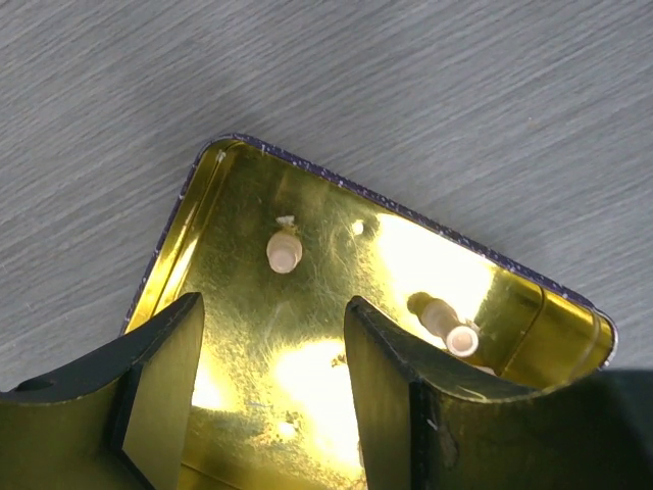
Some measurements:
The straight-line distance between the gripper tips and the gold tin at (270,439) is 11.6cm.
